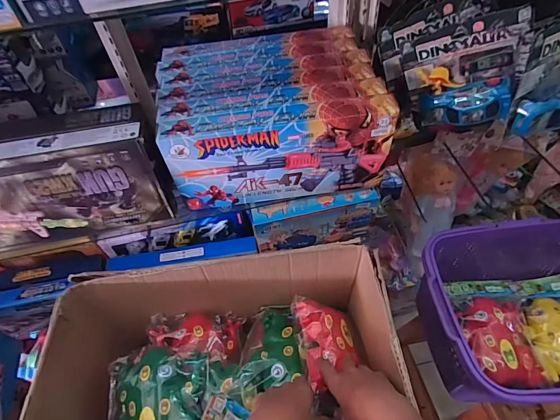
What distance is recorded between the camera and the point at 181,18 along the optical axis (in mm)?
945

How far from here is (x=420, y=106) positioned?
28.44 inches

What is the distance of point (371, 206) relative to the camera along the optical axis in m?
0.766

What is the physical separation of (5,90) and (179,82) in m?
0.424

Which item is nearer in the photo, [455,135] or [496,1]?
[496,1]

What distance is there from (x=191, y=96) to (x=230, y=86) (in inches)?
2.99

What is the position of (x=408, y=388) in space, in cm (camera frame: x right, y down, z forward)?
(15.3, 21.3, 42.5)

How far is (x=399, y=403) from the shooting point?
1.270 feet

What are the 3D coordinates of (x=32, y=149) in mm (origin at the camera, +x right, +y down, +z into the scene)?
(-397, -97, 570)

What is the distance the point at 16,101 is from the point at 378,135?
800mm

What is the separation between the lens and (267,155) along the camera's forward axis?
2.119ft

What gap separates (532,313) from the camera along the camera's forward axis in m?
0.711

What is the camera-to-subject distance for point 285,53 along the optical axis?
28.42 inches

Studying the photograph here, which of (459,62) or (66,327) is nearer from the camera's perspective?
(66,327)

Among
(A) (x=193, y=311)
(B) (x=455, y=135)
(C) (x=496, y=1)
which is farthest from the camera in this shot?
(B) (x=455, y=135)

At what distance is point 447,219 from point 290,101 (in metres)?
0.698

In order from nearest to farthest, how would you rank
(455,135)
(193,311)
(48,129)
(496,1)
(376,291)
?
(376,291) → (193,311) → (496,1) → (48,129) → (455,135)

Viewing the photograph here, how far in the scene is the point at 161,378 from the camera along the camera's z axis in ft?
1.684

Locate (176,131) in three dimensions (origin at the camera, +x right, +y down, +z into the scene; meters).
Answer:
(-0.174, -0.131, 0.596)

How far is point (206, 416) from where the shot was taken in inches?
19.08

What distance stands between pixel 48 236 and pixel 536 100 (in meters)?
0.929

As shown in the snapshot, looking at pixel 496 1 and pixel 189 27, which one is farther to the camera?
pixel 189 27

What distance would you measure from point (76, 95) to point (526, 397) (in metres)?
1.133
